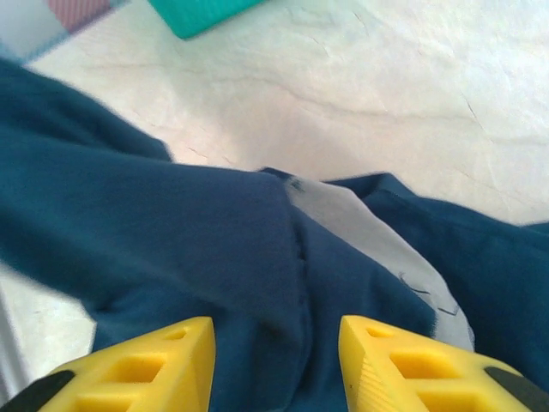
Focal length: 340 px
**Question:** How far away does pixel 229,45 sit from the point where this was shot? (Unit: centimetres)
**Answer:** about 43.0 cm

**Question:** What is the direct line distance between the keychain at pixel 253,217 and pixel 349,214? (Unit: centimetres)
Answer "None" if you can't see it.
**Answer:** None

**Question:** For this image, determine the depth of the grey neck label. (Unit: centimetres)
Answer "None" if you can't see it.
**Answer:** about 22.4 cm

